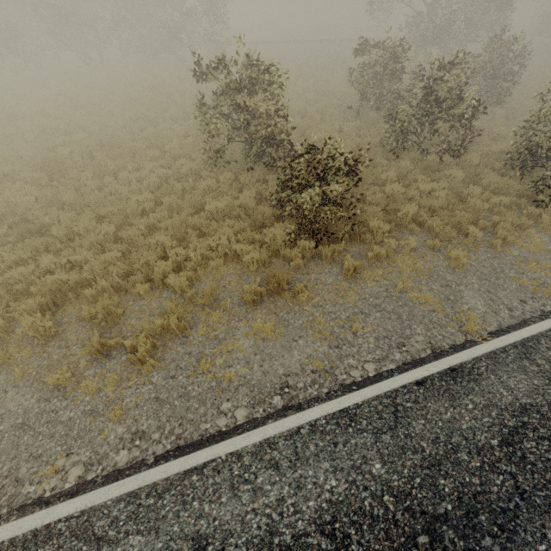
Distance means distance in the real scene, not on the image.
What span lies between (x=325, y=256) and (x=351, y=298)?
1.41 metres

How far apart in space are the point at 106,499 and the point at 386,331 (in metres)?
5.05

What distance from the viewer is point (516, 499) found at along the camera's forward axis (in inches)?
134

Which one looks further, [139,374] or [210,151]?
[210,151]

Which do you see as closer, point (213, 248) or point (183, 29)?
point (213, 248)

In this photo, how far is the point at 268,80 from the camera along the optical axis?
9320 millimetres

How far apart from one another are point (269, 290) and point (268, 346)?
1.42 m

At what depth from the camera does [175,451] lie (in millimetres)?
3934

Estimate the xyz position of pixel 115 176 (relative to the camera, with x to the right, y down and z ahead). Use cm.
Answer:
(-591, -365, 1020)

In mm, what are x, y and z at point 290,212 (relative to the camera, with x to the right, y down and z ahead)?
(434, -1824, 7941)

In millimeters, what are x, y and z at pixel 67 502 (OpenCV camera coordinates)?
(-2627, 2866, 3480)

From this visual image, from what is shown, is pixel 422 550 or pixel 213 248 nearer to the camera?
pixel 422 550

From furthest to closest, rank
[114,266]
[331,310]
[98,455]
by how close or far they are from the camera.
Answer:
[114,266] → [331,310] → [98,455]

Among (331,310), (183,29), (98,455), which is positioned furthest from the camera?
(183,29)

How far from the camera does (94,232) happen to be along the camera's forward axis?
766 centimetres

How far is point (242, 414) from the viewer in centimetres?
432

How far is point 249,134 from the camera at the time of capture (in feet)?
32.9

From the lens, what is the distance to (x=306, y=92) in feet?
59.7

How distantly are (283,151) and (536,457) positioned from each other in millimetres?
9387

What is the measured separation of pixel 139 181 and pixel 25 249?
14.6ft

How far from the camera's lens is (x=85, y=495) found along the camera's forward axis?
3529 mm

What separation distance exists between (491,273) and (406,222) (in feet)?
8.09

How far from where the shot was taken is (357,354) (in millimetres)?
5078
